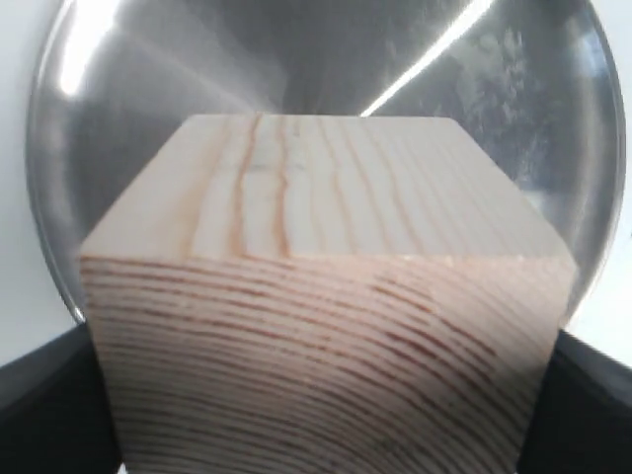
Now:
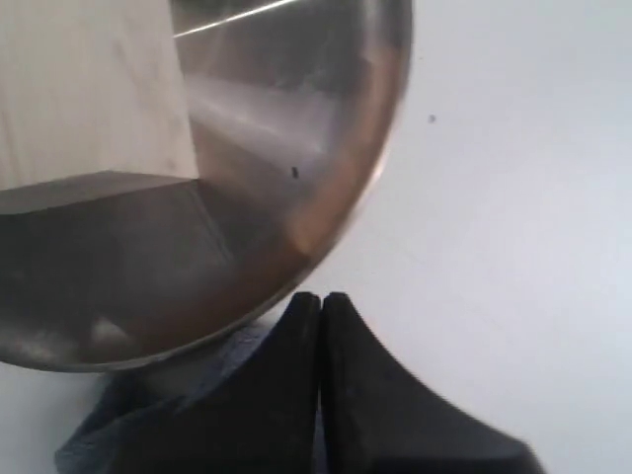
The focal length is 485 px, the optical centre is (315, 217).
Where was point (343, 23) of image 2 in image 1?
[557, 141]
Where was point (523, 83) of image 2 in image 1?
out of view
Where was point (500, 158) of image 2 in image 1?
out of view
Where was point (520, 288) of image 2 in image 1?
out of view
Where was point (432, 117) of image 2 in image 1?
out of view
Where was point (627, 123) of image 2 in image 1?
out of view
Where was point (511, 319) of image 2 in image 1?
out of view
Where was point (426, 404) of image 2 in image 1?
on the gripper
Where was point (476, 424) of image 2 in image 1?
on the gripper
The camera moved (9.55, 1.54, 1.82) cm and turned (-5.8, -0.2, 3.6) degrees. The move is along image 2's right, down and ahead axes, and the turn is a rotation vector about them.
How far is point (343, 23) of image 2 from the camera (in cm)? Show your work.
Match in image 1: (557, 141)
Lens distortion: small
Without the rotation = (557, 141) rotated by (5.8, 0.2, -3.6) degrees = (558, 74)
Shift in x = 558 − 343 = 215 px
Pixels from centre = 558 − 315 = 243 px
Depth = (focal length × move right − pixels from centre × move ahead) ÷ shift = (485 × 9.55 − 243 × 1.82) ÷ 215 = (4631.75 − 442.26) ÷ 215 = 4189.49 ÷ 215 = 19.5 cm
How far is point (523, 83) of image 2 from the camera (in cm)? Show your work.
Match in image 1: out of view, so can't triangulate
Depth ≈ 19.9 cm
